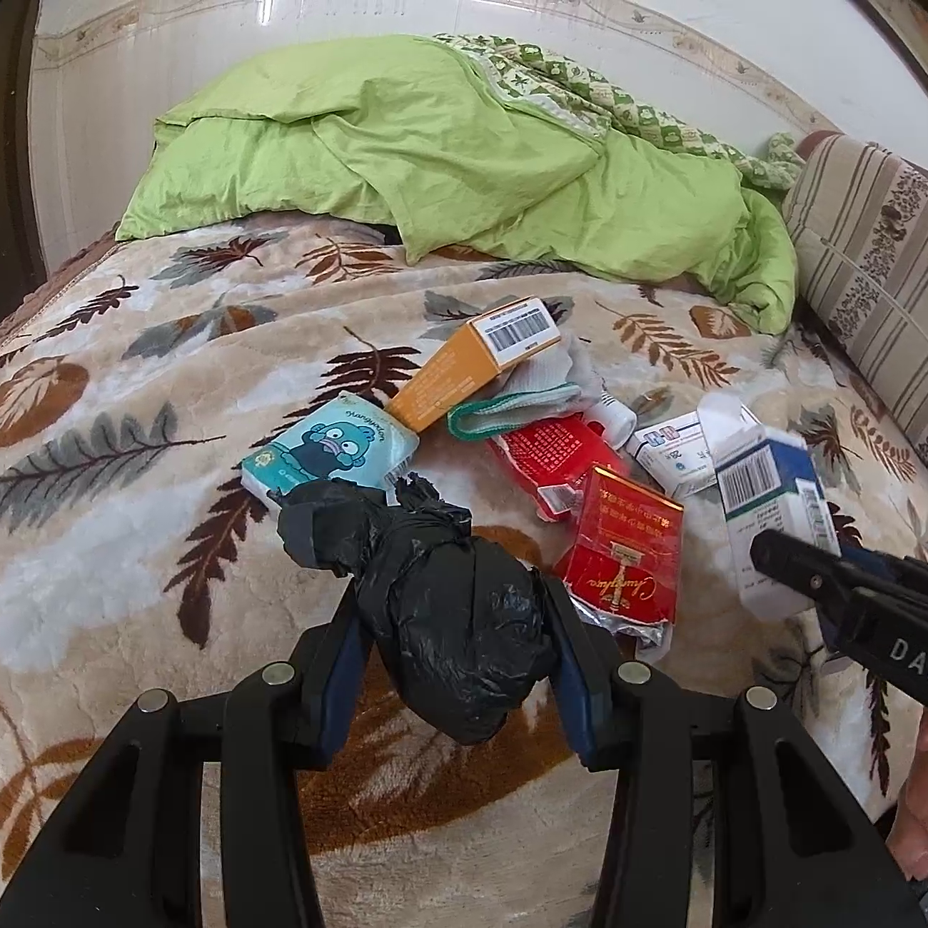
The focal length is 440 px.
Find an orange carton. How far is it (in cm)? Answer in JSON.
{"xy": [496, 340], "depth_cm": 16.5}
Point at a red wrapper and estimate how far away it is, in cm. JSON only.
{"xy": [548, 455], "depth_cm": 22.8}
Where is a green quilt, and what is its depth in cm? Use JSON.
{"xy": [500, 146], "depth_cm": 43.9}
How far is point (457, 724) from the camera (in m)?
0.09
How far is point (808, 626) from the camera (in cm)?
17.7
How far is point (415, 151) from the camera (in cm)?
40.5
